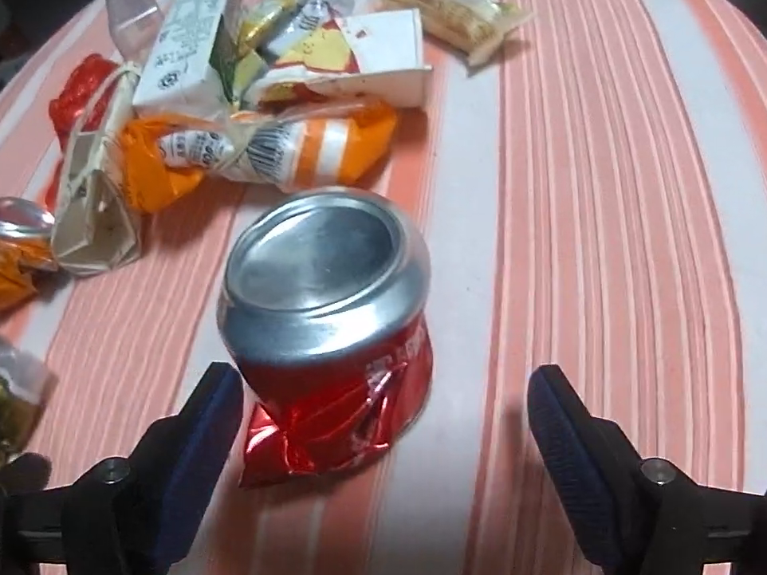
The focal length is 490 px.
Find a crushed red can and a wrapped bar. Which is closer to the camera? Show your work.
Crushed red can: pixel (331, 331), depth ~ 10.2 cm
Wrapped bar: pixel (450, 16), depth ~ 20.9 cm
Compare the depths: 10.2 < 20.9
Closer: crushed red can
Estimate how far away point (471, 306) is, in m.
0.15
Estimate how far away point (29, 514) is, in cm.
6.1
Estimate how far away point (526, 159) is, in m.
0.18
